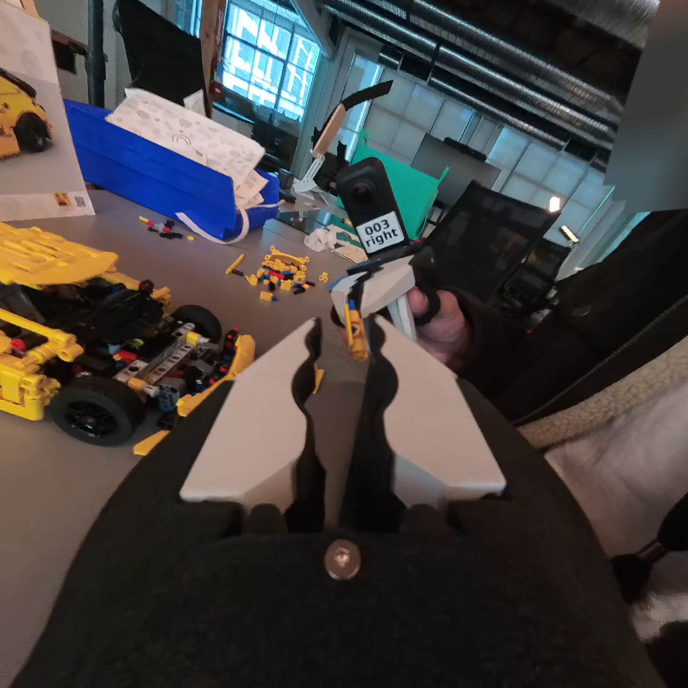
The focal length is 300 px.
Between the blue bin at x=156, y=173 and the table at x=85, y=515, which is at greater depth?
the blue bin
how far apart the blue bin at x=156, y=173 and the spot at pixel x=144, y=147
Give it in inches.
1.3 in
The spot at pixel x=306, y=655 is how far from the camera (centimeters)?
4.0 cm
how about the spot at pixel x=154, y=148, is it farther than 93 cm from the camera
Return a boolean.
false
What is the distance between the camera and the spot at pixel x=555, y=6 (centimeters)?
335.9 cm
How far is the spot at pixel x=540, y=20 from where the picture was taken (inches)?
140.4 in
